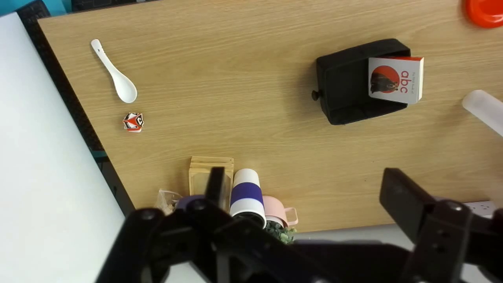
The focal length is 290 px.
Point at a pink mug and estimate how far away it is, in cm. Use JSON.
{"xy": [275, 209], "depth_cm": 83.3}
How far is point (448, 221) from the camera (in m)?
0.101
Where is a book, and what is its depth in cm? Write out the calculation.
Position in the image: (395, 72)
Opposite edges: (368, 79), (422, 80)
Size in the image = √((422 − 368)² + (80 − 79)²) = 54 px
Actual size ≈ 10.7 cm
Depth = focal length × actual size / size in the image = 290 × 10.7 / 54 = 57.5 cm
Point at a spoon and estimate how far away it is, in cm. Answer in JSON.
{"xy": [124, 87], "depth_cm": 64.3}
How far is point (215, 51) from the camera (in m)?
0.610
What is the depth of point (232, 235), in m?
0.090
